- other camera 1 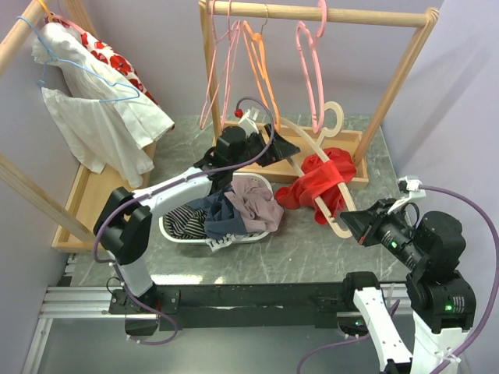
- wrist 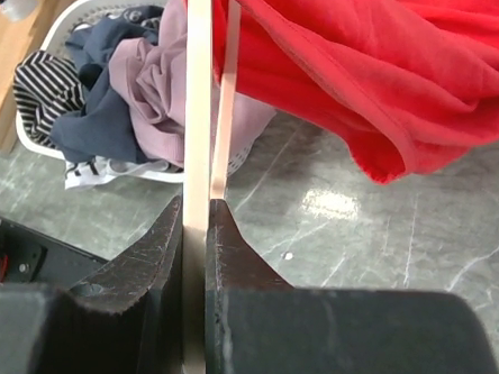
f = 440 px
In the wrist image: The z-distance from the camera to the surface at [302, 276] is 47 cm.
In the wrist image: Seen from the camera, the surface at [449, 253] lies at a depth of 43 cm.
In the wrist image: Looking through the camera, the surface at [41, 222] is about 63 cm away.
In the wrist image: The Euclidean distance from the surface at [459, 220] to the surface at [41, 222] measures 54 cm.
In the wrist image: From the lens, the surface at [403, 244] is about 45 cm away.
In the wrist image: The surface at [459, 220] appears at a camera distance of 43 cm.
